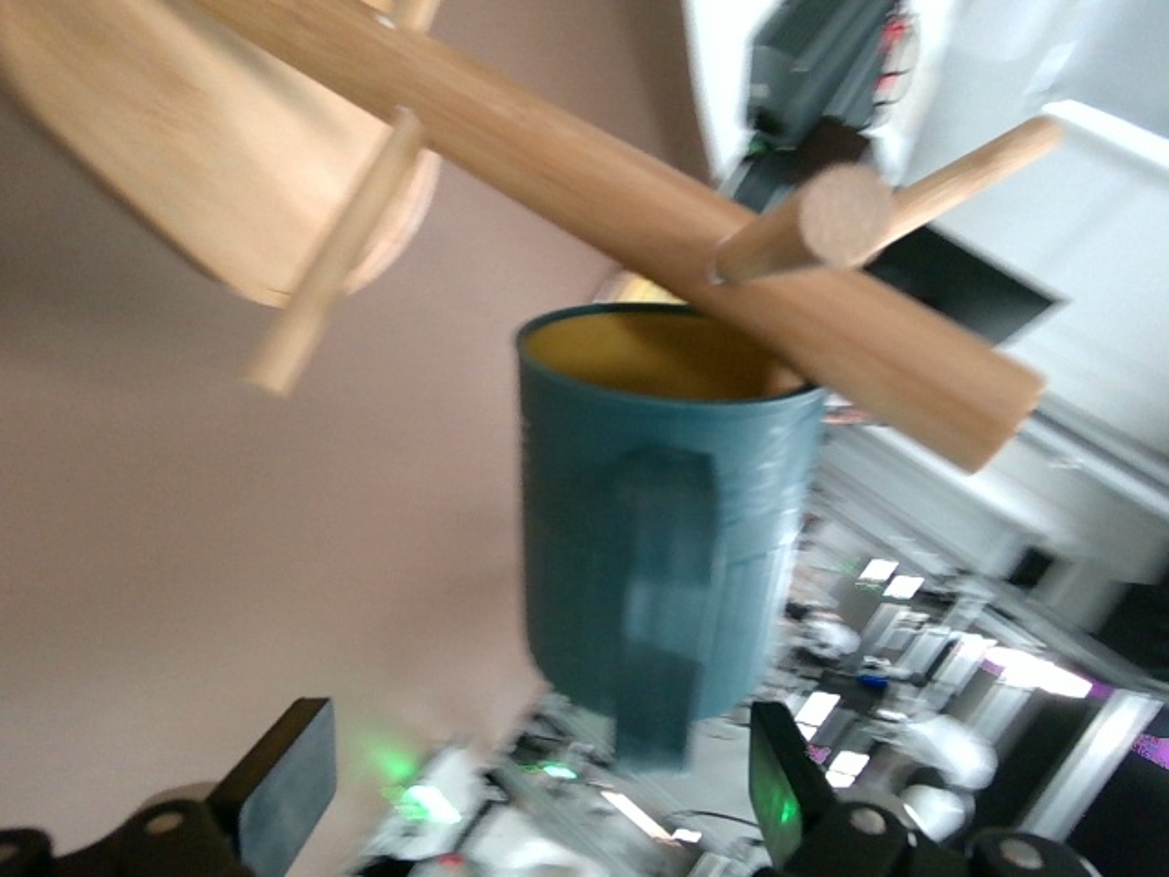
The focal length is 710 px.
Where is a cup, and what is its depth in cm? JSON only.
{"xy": [667, 530], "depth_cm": 14.1}
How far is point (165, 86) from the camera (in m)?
0.250
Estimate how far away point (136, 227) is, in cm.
27.8
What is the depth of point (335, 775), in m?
0.151
